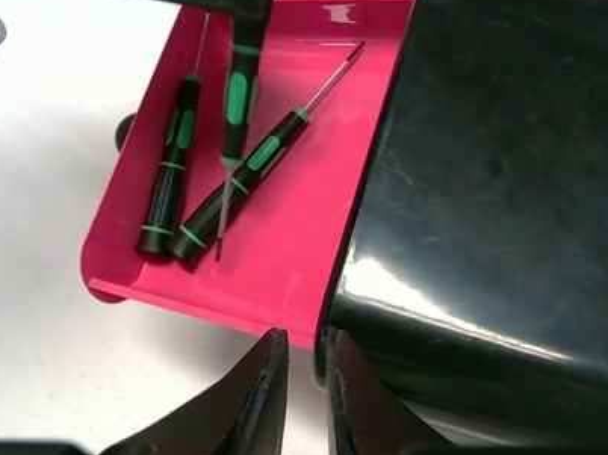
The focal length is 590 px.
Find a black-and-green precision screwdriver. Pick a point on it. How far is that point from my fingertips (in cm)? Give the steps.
Where the fingertips would meet: at (306, 344), depth ~ 14.9 cm
Black-and-green precision screwdriver: at (195, 238), depth ~ 29.4 cm
Forward = object depth - fingertip depth = 29.4 - 14.9 = 14.5 cm
Right of the fingertips ~ -6.1 cm
Down from the fingertips ~ -3.6 cm
Total distance = sqrt(forward**2 + right**2 + down**2) = sqrt(14.5**2 + (-6.1)**2 + (-3.6)**2) = 16.1 cm
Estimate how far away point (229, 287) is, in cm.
29.3
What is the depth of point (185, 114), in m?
0.310
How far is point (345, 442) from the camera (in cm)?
8.3
